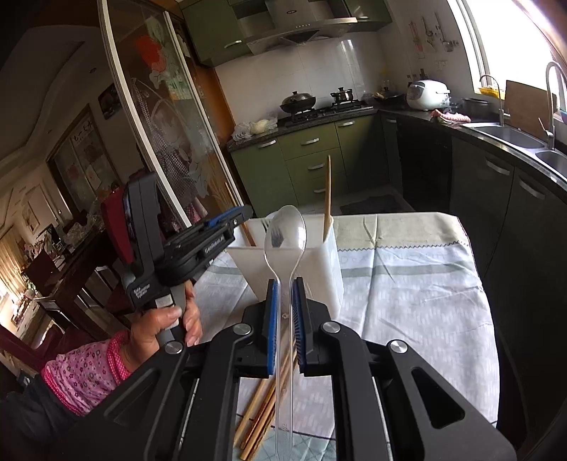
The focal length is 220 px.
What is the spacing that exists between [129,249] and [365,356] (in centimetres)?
111.7

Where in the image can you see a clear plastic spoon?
(285,230)

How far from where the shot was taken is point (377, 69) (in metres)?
1.598

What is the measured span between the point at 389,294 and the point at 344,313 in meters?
0.081

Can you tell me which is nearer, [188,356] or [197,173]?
[188,356]

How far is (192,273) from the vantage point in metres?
0.172

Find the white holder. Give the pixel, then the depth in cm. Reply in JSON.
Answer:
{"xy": [330, 269], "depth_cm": 25.3}

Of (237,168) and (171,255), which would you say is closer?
(171,255)

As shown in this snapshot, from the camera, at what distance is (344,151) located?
1.644 metres

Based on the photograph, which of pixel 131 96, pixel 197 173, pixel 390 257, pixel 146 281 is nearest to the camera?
pixel 146 281

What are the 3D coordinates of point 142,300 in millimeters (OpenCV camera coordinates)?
(-120, 58, 155)

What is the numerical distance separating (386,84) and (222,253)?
2.154 m

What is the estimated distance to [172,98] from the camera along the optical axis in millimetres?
962

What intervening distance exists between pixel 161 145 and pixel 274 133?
966 millimetres

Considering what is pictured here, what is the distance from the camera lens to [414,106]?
1085 mm

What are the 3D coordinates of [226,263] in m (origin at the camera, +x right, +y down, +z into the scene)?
(-0.137, 0.073, 0.526)

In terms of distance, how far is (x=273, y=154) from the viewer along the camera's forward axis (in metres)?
1.669

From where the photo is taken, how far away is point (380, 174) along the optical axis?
174.3 centimetres

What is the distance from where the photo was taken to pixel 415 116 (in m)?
0.953
